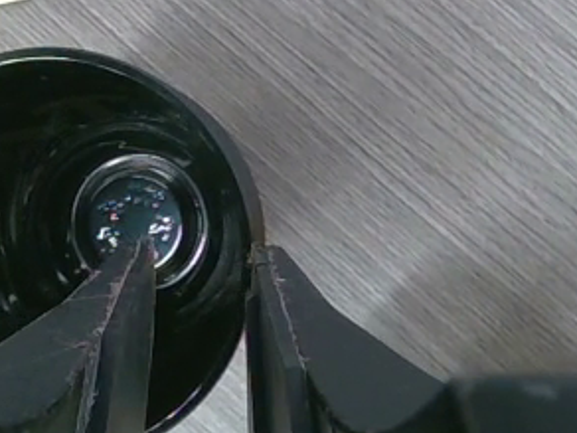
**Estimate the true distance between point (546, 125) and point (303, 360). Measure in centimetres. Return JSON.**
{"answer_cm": 21.9}

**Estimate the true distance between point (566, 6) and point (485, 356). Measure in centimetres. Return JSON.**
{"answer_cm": 12.8}

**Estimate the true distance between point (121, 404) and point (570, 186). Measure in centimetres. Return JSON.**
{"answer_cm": 22.5}

